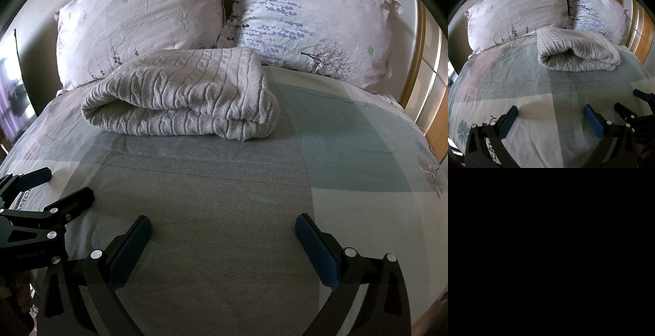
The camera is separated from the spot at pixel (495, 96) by 122 mm.
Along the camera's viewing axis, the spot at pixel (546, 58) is 139 mm out.
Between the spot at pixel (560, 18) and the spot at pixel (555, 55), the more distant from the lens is the spot at pixel (560, 18).
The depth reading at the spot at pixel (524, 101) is 121 mm.
